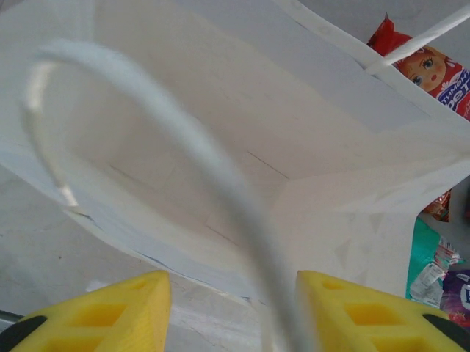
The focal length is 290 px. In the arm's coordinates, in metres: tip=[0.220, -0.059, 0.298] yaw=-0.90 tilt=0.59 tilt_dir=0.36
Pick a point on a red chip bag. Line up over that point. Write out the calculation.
Red chip bag: at (431, 70)
Going straight down, the gripper lands at: (187, 228)
Offset right in the picture ≈ 0.259 m
Offset up in the picture ≈ 0.175 m
Picture right, in the arm's axes = (cos(yaw), sin(yaw)) = (cos(-0.90), sin(-0.90)) = (0.622, -0.783)
Picture up, in the arm's axes = (-sin(yaw), cos(yaw)) = (0.783, 0.622)
Move = offset right × picture right + offset up × picture up = 0.259 × (0.622, -0.783) + 0.175 × (0.783, 0.622) = (0.298, -0.094) m
Goal = tip + move = (0.220, -0.059) + (0.298, -0.094) = (0.518, -0.153) m
Length of the move = √(0.298² + (-0.094)²) = 0.312 m
Already lined up (within 0.02 m)? 0.312 ≥ 0.02, so no
